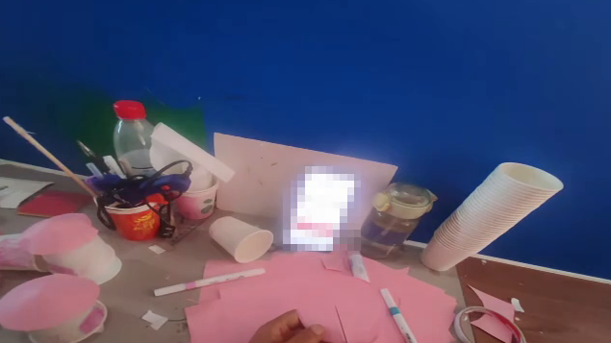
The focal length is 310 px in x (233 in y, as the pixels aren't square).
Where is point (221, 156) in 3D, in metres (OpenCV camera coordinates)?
(-0.125, -0.028, 0.471)

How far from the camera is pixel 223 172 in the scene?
46.4 cm

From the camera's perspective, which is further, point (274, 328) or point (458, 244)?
point (458, 244)

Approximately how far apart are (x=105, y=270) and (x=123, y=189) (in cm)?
13.7

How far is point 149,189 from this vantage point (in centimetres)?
37.2

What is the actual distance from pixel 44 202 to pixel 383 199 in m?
0.53

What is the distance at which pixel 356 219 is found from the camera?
1.432 ft

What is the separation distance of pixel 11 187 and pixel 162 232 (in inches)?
11.28

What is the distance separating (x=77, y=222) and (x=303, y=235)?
27.2 cm

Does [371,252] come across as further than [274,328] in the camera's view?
Yes

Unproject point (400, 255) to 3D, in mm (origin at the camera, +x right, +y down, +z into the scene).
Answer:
(158, 185, 482)

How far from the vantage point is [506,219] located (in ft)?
1.18

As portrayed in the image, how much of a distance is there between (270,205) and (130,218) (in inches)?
7.98

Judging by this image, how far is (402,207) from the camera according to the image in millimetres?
390

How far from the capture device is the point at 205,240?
45.4 centimetres

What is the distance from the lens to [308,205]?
44.2cm

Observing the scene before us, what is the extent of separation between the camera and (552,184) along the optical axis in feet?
1.09

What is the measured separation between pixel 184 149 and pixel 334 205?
22.9 centimetres

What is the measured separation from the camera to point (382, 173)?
1.392 feet

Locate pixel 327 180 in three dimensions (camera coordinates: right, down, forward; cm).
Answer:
(3.2, 1.8, 44.5)
